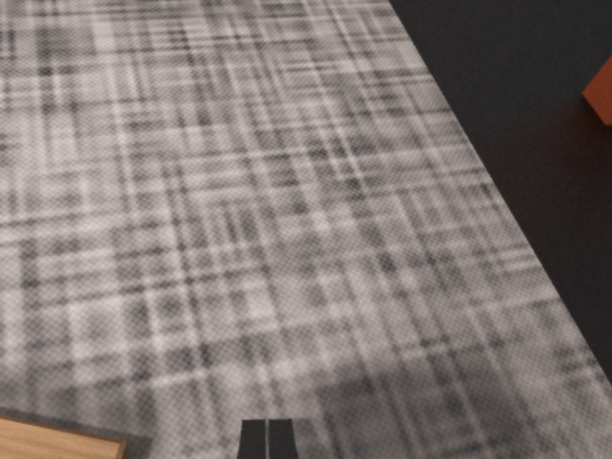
What's the spatial distance between the surface at 143,328 and the surface at 468,402?
Answer:
11.0 centimetres.
Depth reading at the surface at 143,328?
Answer:
18.8 centimetres.
Quick check: how far is the surface at 34,409 from the surface at 247,164?
Answer:
11.9 centimetres.
Say whether the surface at 521,225 sits closer to the lens than the surface at 468,402 does.
Answer:
No.
Give me the depth of the surface at 307,251.
Answer:
21.8 centimetres.
Can you tell how far the surface at 232,438 is from the camera?
Answer:
17.5 centimetres.
